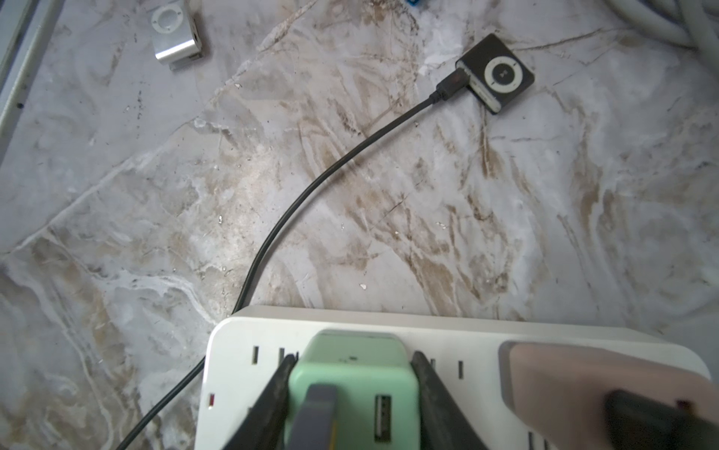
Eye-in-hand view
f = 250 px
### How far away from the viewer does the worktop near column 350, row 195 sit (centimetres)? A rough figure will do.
I'd estimate 16 centimetres.

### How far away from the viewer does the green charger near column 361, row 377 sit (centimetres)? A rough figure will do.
I'd estimate 7 centimetres.

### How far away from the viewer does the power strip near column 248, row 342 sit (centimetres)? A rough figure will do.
I'd estimate 12 centimetres.

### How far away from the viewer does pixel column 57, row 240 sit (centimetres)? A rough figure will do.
I'd estimate 17 centimetres.

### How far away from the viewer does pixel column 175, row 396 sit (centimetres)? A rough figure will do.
I'd estimate 15 centimetres.

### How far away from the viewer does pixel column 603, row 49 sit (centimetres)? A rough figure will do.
I'd estimate 17 centimetres.

